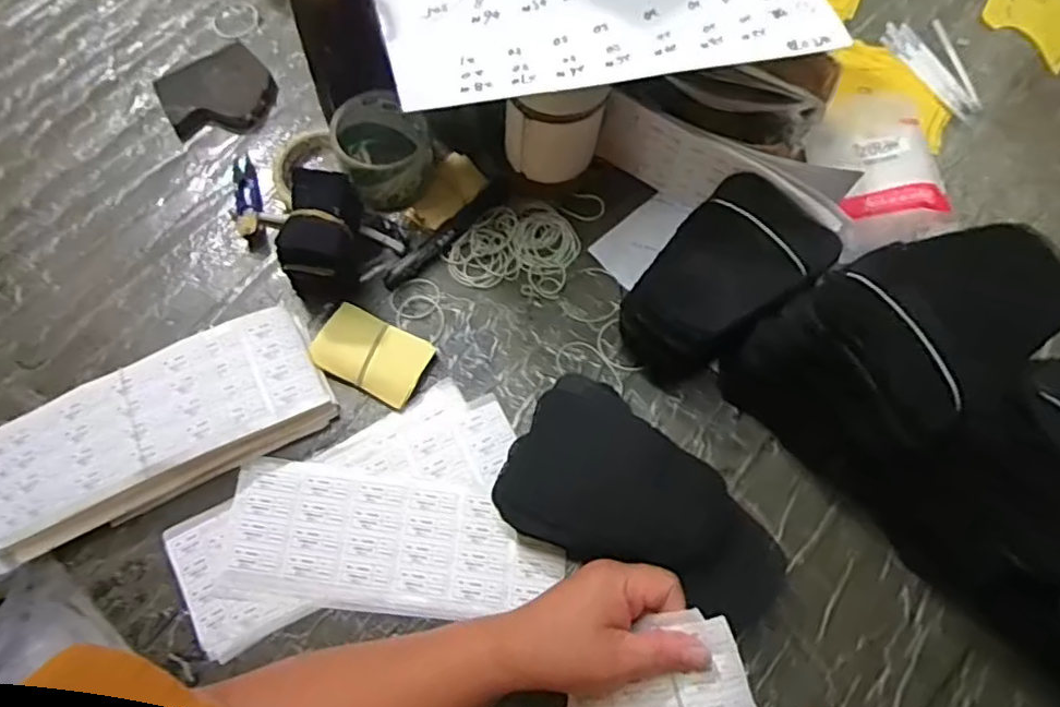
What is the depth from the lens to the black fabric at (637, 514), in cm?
48.7
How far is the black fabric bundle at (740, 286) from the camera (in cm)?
52.9
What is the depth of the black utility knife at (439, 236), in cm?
59.0
